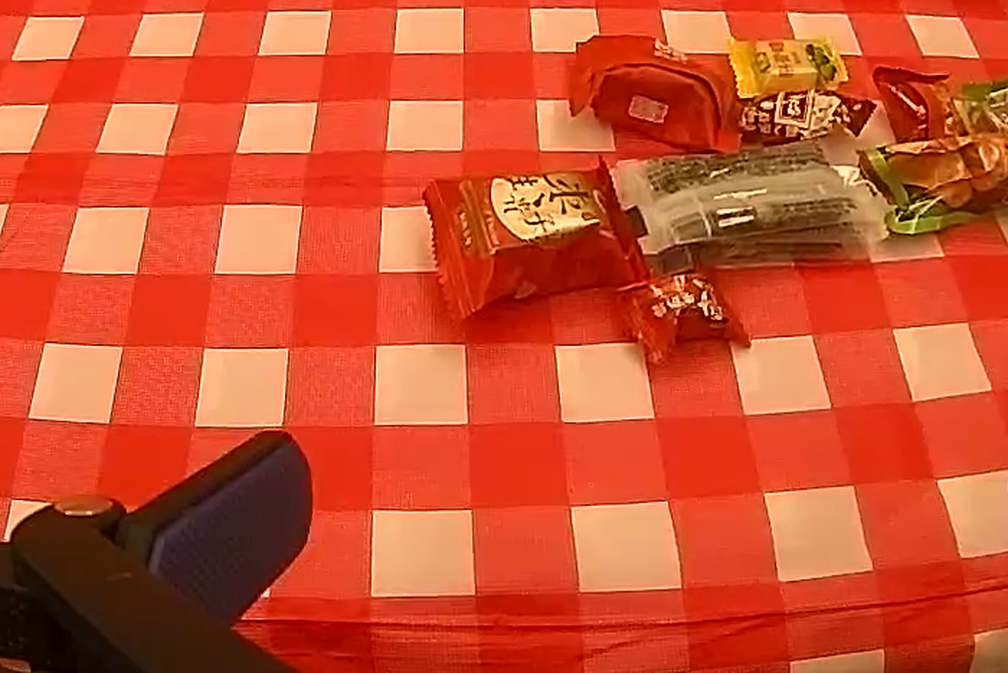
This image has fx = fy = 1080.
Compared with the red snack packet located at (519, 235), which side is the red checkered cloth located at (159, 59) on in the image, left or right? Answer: Left
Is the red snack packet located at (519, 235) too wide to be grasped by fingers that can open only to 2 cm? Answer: Yep
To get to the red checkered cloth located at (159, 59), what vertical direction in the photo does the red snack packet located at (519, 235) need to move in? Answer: Up
